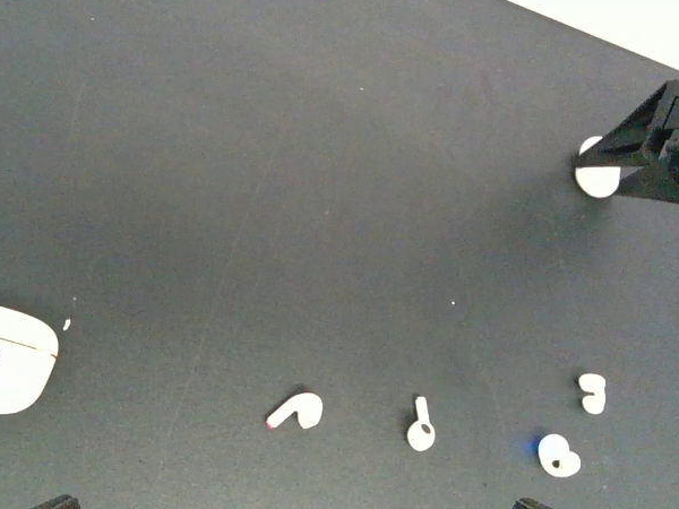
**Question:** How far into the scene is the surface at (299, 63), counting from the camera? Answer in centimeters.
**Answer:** Around 37.7 centimeters.

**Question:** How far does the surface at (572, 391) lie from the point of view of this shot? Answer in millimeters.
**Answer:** Somewhere near 376 millimeters.

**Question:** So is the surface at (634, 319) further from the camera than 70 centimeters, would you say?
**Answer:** No

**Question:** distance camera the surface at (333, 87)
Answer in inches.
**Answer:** The surface at (333, 87) sits about 15.1 inches away.

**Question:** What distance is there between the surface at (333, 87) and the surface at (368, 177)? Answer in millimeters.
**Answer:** Just about 80 millimeters.

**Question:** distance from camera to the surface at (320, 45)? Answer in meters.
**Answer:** Roughly 0.396 meters.

